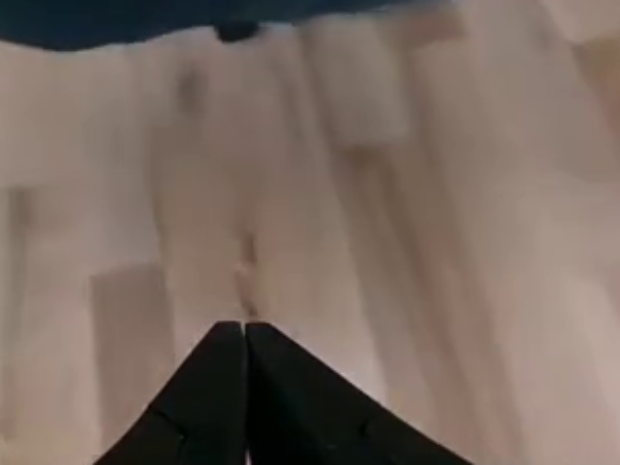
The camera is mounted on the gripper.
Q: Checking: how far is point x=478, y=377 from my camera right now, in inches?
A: roughly 12.1in
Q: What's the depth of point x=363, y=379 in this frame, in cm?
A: roughly 30.8cm
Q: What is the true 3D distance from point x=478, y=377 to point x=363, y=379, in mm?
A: roughly 49mm
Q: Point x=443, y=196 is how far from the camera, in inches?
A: roughly 13.4in
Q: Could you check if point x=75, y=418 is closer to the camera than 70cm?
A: yes
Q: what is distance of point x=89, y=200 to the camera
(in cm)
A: roughly 35.1cm
